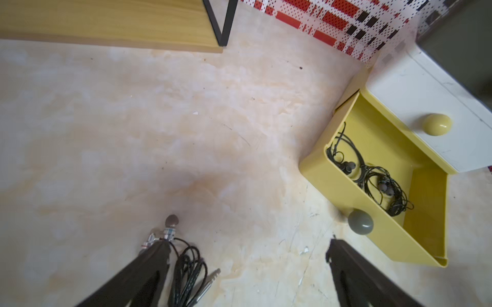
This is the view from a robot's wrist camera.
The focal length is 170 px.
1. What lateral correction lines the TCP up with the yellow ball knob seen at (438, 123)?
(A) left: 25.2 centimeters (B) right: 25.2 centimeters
B
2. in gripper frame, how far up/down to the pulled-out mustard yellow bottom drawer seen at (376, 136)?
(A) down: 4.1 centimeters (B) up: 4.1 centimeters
A
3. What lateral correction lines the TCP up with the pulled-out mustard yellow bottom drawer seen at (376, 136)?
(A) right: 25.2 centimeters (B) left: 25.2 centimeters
A
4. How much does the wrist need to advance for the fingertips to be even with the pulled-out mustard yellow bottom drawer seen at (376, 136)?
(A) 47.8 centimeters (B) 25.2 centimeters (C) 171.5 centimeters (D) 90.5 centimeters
B
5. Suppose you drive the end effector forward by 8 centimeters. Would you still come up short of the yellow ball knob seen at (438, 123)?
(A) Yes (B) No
A
